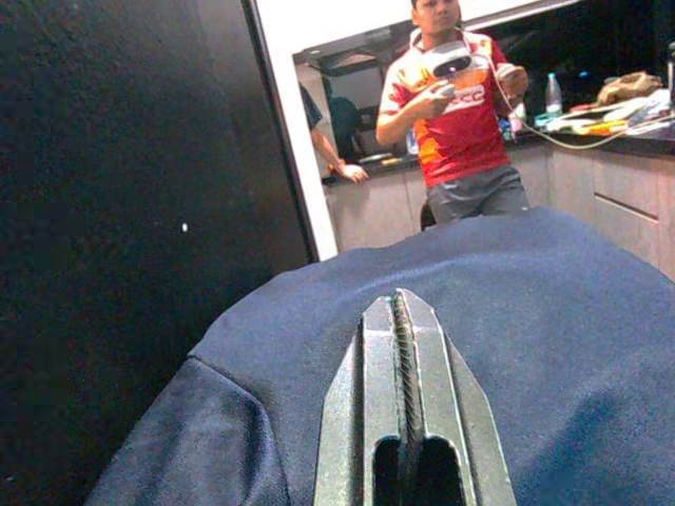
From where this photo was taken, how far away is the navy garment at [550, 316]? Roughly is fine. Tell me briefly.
Roughly 12 cm.
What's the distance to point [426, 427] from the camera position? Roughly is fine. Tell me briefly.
Somewhere near 7 cm.
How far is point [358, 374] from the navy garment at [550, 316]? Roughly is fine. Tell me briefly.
About 7 cm apart.
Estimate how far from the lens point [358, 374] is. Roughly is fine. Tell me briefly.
Estimated at 8 cm.
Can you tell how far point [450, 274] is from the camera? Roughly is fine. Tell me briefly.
Roughly 13 cm.
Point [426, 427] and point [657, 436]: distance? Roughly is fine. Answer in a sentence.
I'd say 7 cm.
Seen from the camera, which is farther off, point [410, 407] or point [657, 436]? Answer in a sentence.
It's point [657, 436].
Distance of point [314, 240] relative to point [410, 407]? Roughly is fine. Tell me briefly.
roughly 104 cm
